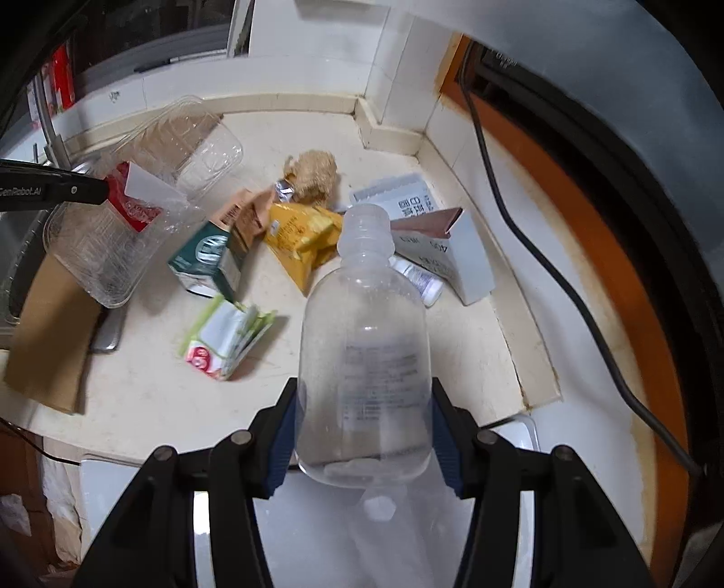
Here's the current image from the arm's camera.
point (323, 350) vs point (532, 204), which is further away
point (532, 204)
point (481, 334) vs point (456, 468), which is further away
point (481, 334)
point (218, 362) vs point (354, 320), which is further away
point (218, 362)
